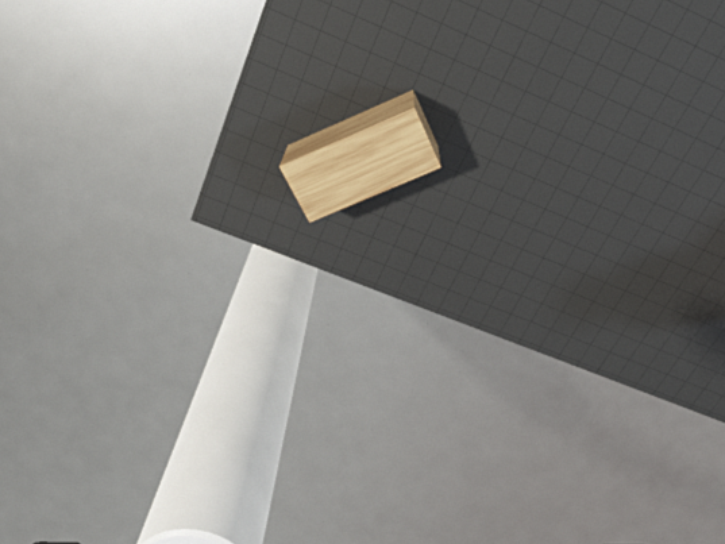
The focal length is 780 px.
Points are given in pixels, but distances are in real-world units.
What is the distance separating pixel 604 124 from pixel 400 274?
146 mm

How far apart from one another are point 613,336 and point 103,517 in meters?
1.44

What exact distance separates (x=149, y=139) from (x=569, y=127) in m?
0.96

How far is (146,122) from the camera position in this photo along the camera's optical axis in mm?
1254

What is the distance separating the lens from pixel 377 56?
1.357 feet

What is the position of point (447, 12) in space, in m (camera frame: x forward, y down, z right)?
(0.402, -0.134, 0.044)

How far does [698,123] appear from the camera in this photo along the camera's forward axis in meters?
0.42

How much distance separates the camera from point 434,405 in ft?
4.88

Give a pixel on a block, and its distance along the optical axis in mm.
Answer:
[361, 157], 403 mm

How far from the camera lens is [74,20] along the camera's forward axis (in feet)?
3.89

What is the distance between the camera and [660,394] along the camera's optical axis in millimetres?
507

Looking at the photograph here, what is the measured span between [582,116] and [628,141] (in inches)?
1.20

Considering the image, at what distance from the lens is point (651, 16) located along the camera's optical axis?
0.40 m

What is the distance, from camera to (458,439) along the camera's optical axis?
152.3 cm

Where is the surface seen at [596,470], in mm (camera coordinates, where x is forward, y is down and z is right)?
(1546, 396, 467)
